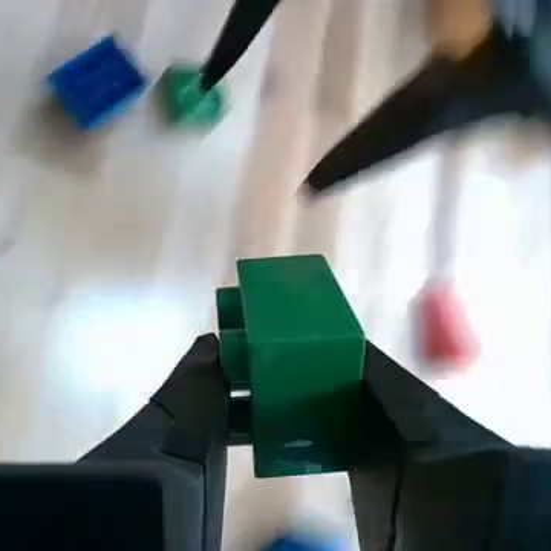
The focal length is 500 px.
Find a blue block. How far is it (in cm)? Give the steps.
Location: (97, 83)
Endpoints: (77, 55), (118, 112)
Apparent span = √((118 - 77)² + (112 - 55)²) = 70 px
Actual span ≈ 3.6 cm
Distance from the camera = focal length × actual span / apparent span = 500 × 3.6 / 70 = 25.7 cm
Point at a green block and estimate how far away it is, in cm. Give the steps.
Location: (196, 109)
Endpoints: (161, 96), (224, 96)
Apparent span = 224 - 161 = 63 px
Actual span ≈ 3.7 cm
Distance from the camera = focal length × actual span / apparent span = 500 × 3.7 / 63 = 29.4 cm
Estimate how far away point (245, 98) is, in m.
0.335
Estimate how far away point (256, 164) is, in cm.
33.1
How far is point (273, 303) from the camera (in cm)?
9.1
